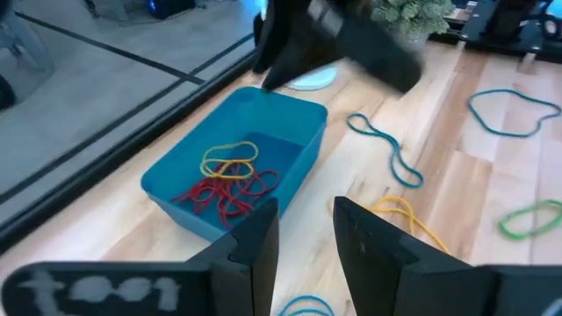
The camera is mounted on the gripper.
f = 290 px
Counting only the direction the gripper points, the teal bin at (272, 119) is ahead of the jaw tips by 10.9 inches.
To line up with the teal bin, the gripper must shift left.
